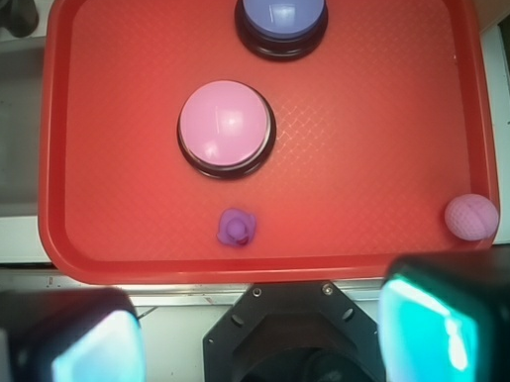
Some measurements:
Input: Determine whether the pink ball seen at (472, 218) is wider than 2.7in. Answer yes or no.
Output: no
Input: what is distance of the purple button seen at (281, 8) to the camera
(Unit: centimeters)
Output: 29cm
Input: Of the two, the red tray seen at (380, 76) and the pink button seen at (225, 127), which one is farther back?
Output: the red tray
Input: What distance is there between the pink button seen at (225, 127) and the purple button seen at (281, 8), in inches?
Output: 5in
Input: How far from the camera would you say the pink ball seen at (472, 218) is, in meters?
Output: 0.28m
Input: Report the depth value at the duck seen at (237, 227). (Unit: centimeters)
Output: 27cm
